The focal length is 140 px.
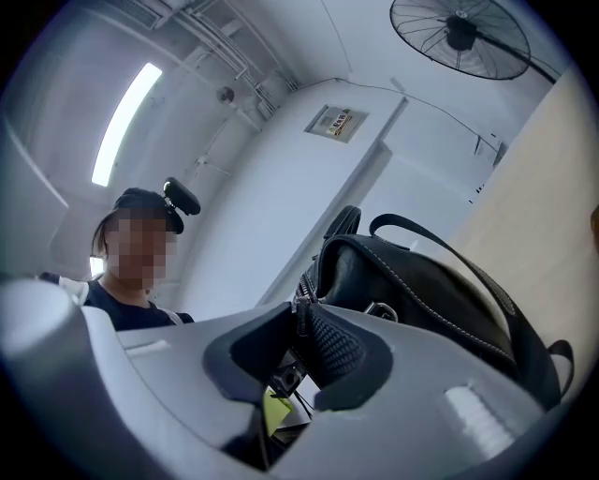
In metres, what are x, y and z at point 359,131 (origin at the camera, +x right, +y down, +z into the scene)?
(0.530, -0.926, 1.042)

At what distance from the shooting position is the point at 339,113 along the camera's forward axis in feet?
3.886

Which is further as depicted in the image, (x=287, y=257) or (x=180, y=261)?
(x=180, y=261)

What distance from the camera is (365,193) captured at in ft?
3.559

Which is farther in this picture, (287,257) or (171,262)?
(171,262)

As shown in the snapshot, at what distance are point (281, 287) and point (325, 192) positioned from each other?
925 millimetres

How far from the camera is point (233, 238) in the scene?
1.526m

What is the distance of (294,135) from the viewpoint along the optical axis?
4.525ft

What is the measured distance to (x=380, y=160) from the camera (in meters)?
1.062

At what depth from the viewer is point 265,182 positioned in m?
1.437

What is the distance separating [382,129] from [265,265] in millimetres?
1602

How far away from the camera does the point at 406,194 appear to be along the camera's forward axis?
3.073 ft

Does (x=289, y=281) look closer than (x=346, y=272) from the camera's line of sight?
No

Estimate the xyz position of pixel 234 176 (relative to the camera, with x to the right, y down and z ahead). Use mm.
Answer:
(-902, -800, 1743)

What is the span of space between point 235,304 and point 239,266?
41.9 centimetres

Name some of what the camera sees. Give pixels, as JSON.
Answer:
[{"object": "bag", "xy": [422, 291]}]

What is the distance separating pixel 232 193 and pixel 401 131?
77.39 inches

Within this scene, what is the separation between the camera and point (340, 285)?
0.355 ft
